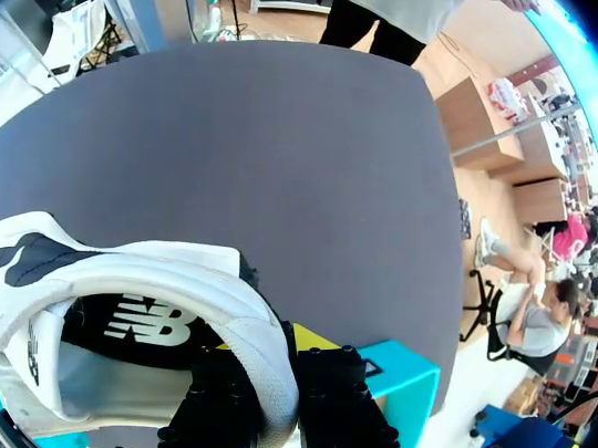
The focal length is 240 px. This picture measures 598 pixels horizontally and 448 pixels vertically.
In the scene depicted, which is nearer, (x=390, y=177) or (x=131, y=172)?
(x=131, y=172)

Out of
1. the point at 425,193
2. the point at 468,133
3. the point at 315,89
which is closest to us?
the point at 315,89

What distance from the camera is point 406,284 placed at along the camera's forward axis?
41.5 centimetres

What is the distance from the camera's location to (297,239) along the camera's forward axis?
14.63 inches

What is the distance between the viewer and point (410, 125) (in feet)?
1.498

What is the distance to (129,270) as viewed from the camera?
0.208 ft

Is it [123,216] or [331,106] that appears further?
[331,106]

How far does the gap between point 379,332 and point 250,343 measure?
0.402m

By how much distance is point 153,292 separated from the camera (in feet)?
0.211

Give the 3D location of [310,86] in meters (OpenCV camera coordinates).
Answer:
(0.028, -0.271, 0.407)

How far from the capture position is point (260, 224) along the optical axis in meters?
0.360

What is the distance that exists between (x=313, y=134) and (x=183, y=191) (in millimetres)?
243

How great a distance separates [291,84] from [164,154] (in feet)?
0.882

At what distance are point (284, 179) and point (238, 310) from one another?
31.9cm

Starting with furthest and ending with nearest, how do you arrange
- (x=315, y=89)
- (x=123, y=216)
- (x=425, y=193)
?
(x=425, y=193), (x=315, y=89), (x=123, y=216)

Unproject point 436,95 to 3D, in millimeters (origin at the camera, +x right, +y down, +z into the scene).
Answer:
(1198, -1102, 1529)

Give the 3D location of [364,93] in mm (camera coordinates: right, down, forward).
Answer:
(146, -281, 436)

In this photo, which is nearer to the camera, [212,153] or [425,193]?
[212,153]

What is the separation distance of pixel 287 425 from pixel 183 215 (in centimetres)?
33.6

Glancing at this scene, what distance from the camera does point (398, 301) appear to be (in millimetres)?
407

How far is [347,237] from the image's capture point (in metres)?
0.392

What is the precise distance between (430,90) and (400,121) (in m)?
1.664

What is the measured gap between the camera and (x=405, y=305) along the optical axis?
1.348 ft
